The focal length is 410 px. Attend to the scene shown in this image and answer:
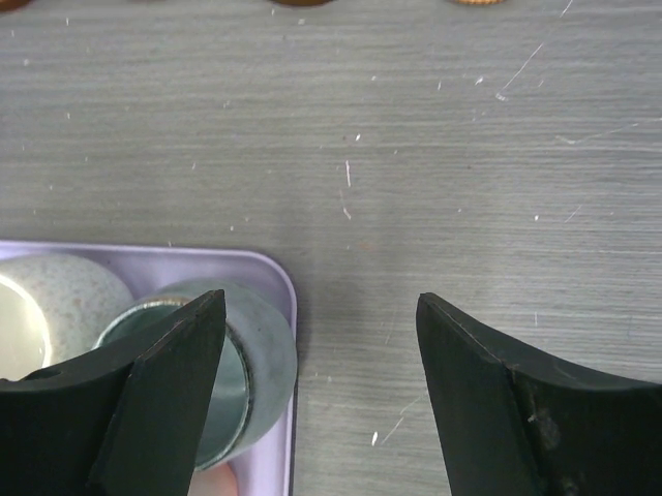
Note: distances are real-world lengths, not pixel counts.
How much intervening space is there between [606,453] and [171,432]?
0.089 m

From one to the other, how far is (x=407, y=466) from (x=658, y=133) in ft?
0.850

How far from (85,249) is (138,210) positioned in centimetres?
4.4

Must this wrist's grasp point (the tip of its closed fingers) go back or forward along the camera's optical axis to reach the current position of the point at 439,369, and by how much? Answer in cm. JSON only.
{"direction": "back", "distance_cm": 2.8}

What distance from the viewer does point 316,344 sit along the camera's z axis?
0.262 meters

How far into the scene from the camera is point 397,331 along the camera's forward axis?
25.8 centimetres

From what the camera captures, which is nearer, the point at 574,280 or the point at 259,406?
the point at 259,406

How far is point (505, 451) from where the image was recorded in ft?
0.254

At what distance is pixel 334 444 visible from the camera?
0.845ft

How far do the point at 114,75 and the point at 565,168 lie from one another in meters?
0.312

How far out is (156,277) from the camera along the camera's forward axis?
0.273 metres

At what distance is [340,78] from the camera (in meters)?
0.271

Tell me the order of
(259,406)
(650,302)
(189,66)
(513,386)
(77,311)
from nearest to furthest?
(513,386) < (259,406) < (77,311) < (650,302) < (189,66)

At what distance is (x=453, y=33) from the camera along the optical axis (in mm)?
265

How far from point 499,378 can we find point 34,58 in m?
0.367

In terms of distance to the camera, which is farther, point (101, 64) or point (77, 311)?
point (101, 64)

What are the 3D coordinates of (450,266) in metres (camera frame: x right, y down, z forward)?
(0.079, 0.008, 0.257)

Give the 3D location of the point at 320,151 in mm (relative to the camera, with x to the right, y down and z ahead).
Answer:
(-4, -67, 269)

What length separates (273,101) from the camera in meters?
0.274

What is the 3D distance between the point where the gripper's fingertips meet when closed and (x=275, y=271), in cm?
11.1

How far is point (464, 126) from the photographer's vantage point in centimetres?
26.1

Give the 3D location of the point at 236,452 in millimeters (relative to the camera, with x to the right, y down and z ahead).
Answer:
(-40, 90, 182)

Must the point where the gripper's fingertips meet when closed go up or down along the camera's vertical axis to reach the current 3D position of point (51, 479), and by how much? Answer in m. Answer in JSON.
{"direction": "down", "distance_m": 0.016}

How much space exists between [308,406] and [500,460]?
195 mm

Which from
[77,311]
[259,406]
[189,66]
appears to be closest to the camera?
[259,406]

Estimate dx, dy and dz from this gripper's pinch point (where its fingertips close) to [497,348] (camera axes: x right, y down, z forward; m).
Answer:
(0.040, 0.004, -0.059)

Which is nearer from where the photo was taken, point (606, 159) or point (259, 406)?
point (259, 406)
